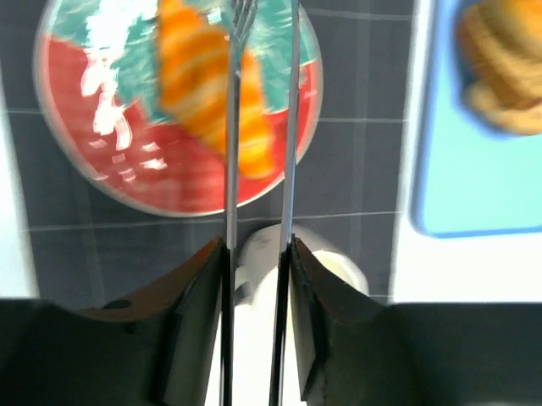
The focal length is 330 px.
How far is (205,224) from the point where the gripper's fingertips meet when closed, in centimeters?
17.6

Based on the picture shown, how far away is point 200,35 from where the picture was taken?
0.872ft

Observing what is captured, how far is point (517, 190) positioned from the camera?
1.303ft

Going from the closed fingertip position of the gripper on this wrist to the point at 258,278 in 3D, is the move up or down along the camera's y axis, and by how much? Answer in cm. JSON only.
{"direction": "down", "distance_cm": 3.4}

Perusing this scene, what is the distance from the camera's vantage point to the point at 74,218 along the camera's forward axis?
28.7 centimetres

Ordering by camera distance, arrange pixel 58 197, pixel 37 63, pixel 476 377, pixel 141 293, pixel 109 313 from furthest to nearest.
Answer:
1. pixel 58 197
2. pixel 37 63
3. pixel 141 293
4. pixel 109 313
5. pixel 476 377

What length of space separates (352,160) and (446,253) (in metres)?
0.17

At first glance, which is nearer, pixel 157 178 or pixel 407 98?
pixel 157 178

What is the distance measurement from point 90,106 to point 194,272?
22.5 centimetres

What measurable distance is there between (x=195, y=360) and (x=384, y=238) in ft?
1.03

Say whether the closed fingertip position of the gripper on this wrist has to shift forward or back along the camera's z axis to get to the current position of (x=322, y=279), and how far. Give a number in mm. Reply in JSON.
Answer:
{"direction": "back", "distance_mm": 54}

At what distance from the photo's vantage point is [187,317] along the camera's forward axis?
0.08m

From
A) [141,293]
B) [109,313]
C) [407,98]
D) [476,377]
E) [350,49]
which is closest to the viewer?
[476,377]

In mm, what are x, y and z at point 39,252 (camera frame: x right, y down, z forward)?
(-203, 39, 287)

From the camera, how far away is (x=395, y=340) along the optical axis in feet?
0.11

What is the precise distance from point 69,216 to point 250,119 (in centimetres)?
17.8

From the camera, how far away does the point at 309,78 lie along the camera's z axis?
0.29 meters

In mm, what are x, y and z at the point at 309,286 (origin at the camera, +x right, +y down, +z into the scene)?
(10, 21, 91)

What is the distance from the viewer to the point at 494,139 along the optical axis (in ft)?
1.22

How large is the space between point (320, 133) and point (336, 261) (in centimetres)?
14.4

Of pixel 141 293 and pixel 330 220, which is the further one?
pixel 330 220

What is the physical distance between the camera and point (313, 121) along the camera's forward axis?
31.9cm

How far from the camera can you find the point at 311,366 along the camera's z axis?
70 millimetres

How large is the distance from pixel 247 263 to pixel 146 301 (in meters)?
0.21

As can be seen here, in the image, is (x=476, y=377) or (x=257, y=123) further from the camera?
(x=257, y=123)

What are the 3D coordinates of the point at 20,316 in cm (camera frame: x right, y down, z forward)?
(-2.6, 1.1, 3.3)

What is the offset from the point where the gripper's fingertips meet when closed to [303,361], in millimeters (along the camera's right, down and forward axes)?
(15, 23, -64)
